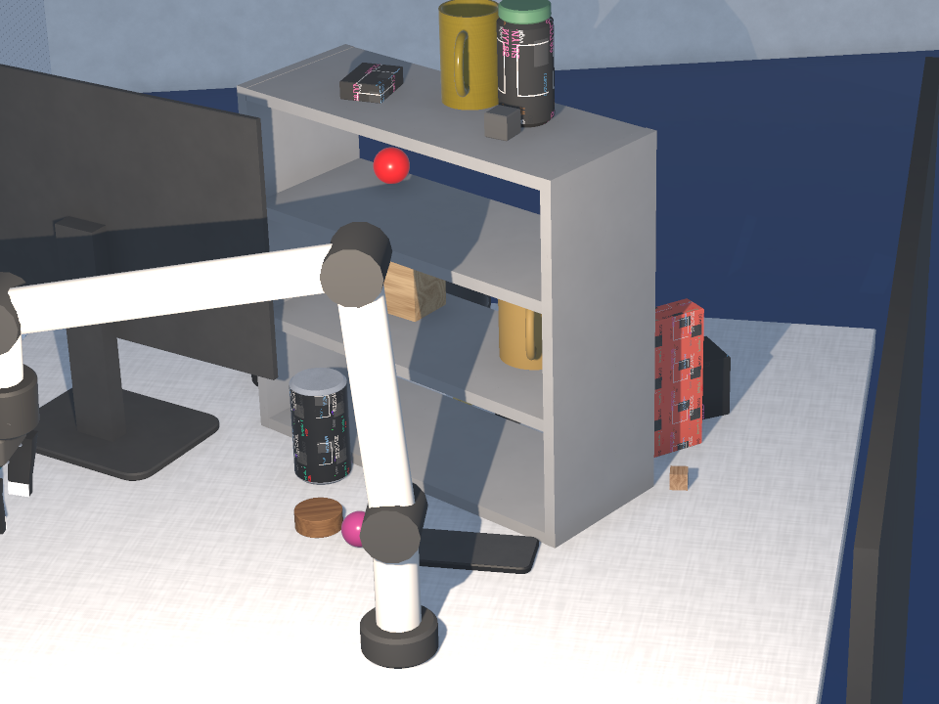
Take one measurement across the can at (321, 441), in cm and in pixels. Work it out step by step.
Real size: about 13.5 cm
Edge pixels: (317, 367), (324, 484)
Size in pixels = sqrt((324 - 317)^2 + (484 - 367)^2) = 117 px
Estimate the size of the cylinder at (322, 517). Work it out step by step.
Real size: about 5.3 cm
Edge pixels: (294, 517), (342, 517)
Size in pixels = 342 - 294 = 48 px
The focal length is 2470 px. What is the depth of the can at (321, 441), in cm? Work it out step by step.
Depth = focal length * real size / size in pixels = 2470 * 13.5 / 117 = 285.0 cm
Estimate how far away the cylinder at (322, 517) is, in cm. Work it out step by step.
Depth = focal length * real size / size in pixels = 2470 * 5.3 / 48 = 272.7 cm
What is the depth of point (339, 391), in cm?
279.5
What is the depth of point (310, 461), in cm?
282.3
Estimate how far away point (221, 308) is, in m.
2.780
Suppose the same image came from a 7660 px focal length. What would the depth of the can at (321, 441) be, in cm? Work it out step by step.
Depth = focal length * real size / size in pixels = 7660 * 13.5 / 117 = 883.8 cm
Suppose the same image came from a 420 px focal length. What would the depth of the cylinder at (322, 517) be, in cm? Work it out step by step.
Depth = focal length * real size / size in pixels = 420 * 5.3 / 48 = 46.4 cm
